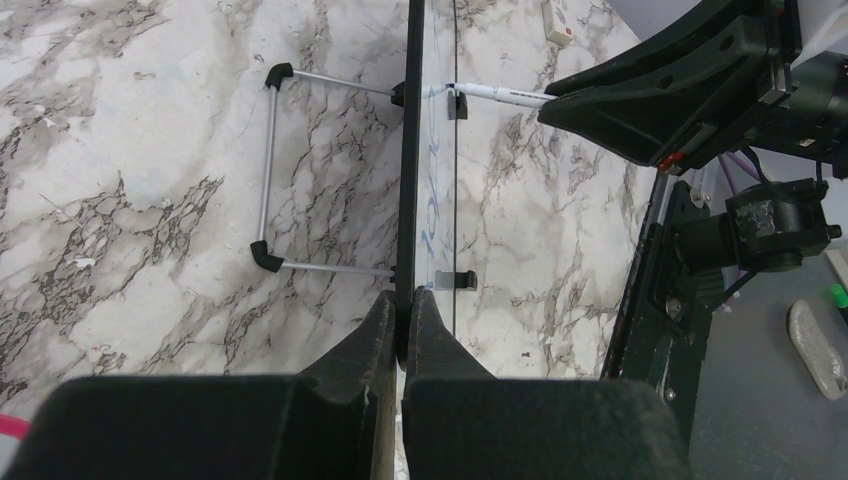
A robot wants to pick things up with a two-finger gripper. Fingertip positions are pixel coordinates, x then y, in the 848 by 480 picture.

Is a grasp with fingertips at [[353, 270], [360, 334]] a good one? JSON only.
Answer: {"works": false, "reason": "slips"}

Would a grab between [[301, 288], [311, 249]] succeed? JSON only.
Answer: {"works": true}

